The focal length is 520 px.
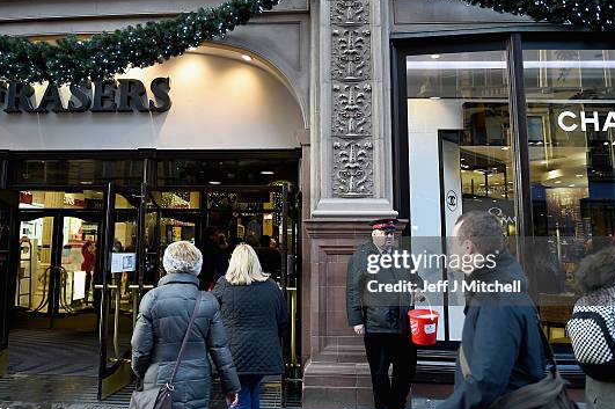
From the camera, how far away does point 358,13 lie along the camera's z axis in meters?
6.40

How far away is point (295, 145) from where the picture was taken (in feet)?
24.3

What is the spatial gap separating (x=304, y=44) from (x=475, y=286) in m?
5.01

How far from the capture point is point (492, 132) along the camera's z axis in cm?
723

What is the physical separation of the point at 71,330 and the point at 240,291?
280 inches

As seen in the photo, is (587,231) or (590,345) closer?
(590,345)

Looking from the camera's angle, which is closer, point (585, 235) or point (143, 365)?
point (143, 365)

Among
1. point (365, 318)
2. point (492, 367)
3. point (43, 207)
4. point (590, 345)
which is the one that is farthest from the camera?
point (43, 207)

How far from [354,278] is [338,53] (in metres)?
2.77

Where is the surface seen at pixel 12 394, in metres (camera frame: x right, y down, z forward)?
(-3.47, 2.23, 6.07)

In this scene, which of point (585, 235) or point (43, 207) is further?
point (43, 207)

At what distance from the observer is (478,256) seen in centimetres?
251

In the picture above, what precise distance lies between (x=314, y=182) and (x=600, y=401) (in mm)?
3627

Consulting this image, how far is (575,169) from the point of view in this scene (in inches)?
281

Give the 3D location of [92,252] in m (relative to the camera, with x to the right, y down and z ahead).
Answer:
(-4.31, 0.95, 10.32)

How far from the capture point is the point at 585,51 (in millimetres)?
6761

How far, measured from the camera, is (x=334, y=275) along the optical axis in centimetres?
592

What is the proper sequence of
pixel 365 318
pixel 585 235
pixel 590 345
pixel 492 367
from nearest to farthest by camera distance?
1. pixel 492 367
2. pixel 590 345
3. pixel 365 318
4. pixel 585 235

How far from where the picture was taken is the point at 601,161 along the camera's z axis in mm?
7058

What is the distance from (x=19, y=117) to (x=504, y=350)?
25.1ft

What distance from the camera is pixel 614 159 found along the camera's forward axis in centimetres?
696

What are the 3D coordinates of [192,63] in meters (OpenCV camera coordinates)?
(-1.69, -2.08, 7.57)

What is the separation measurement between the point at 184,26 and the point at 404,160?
3107mm
